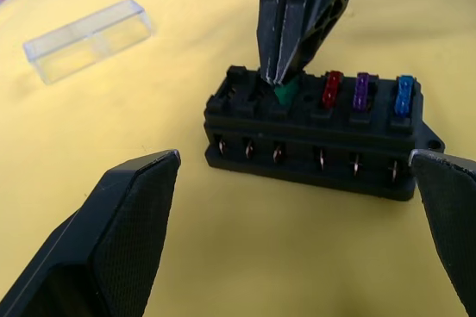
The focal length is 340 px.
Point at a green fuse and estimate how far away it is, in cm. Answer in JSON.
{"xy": [284, 92], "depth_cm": 14.5}
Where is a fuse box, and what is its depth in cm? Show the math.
Position in the image: (346, 133)
Opposite edges: (207, 103), (444, 145)
Size in the image = √((444 − 207)² + (145 − 103)²) = 241 px
Physical size ≈ 10.5 cm
Distance from the camera = focal length × physical size / size in the image = 340 × 10.5 / 241 = 14.8 cm
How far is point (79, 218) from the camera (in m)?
0.063
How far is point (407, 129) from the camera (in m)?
0.128
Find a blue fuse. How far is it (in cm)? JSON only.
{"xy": [405, 81], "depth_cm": 13.6}
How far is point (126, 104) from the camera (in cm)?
22.2
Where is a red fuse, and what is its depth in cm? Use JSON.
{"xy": [335, 77], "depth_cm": 14.9}
